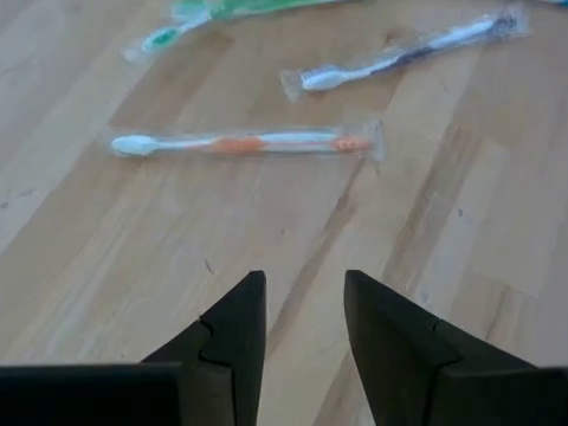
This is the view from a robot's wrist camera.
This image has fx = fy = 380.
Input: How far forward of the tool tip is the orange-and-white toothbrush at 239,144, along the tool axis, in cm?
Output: 18.9 cm
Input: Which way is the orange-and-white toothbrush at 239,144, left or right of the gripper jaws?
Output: left
